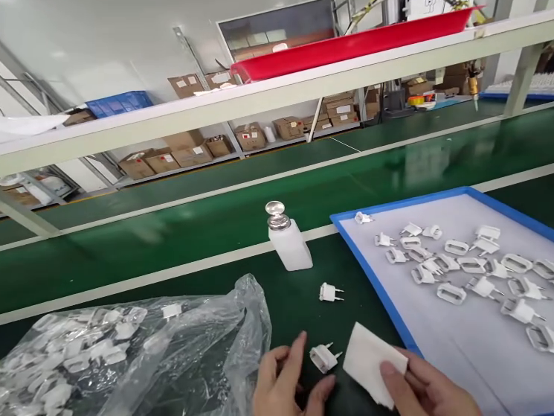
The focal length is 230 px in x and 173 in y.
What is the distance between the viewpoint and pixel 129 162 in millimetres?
3276

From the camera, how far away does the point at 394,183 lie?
1.908 m

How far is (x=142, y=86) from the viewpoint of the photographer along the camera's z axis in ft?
8.843

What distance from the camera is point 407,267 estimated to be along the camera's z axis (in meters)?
0.440

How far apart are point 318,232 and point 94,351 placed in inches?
19.50

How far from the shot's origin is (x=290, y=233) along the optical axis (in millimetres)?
440

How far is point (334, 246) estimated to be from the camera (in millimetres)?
548

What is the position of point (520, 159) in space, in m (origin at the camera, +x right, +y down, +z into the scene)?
(1.304, -0.343, 1.174)

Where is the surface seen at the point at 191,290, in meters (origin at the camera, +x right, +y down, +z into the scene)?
(-0.193, 0.246, 0.576)

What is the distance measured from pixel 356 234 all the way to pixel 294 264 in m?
0.166

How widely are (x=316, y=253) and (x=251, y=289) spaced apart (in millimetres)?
203

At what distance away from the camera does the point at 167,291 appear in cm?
58.3

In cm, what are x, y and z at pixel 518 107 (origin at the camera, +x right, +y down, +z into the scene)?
(99.7, -54.8, 86.8)

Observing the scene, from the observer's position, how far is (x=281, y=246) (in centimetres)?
45.5

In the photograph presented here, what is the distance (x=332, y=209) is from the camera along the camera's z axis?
1.448 meters
